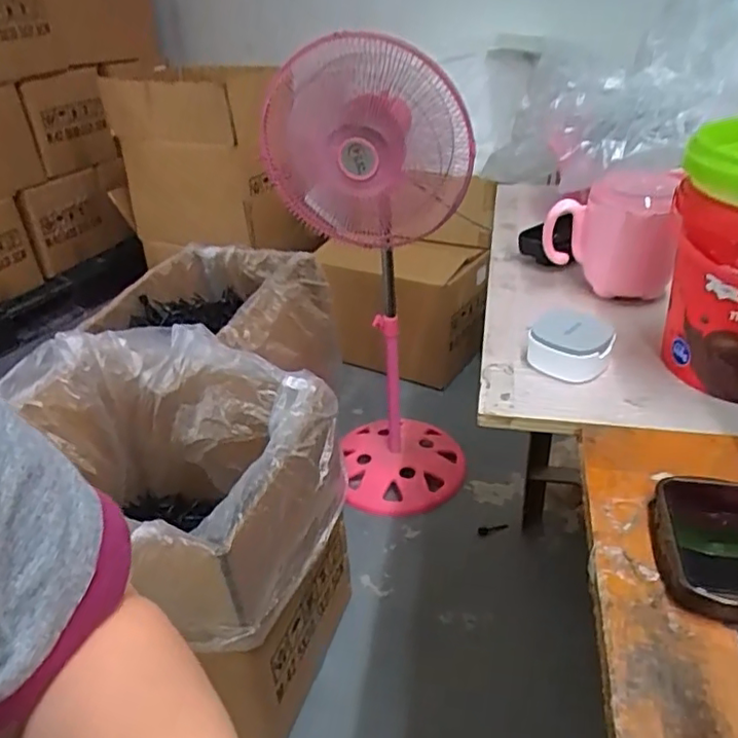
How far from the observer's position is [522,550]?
1.192 meters

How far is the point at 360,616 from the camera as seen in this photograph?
1.158m

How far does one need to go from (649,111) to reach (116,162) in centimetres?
208.8

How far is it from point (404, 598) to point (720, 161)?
968 mm

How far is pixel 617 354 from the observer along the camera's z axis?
1.502ft

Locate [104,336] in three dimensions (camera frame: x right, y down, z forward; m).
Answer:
(-0.433, -0.053, 1.035)

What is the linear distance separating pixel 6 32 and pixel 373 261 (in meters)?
1.392

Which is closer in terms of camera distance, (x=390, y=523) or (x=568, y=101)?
(x=568, y=101)

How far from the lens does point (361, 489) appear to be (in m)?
1.345

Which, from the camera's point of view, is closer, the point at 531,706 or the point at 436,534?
the point at 531,706

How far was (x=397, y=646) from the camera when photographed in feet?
3.702

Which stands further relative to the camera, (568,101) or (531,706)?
(531,706)

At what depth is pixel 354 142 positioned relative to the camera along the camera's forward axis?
0.933 meters

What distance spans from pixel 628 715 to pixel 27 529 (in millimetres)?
237

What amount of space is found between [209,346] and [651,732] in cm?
79.0

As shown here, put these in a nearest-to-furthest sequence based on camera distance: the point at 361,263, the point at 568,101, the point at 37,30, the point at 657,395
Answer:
the point at 657,395, the point at 568,101, the point at 361,263, the point at 37,30

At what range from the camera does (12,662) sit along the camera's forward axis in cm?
21.5

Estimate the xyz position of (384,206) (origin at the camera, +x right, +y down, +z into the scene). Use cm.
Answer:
(2.6, -26.1, 101.5)

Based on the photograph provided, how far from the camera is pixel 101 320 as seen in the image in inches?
47.54

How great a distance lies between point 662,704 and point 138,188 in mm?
1872

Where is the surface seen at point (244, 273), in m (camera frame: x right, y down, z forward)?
(-0.278, -0.211, 1.408)

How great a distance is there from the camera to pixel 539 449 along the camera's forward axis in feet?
3.759

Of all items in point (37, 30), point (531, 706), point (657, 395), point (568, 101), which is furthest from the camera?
point (37, 30)
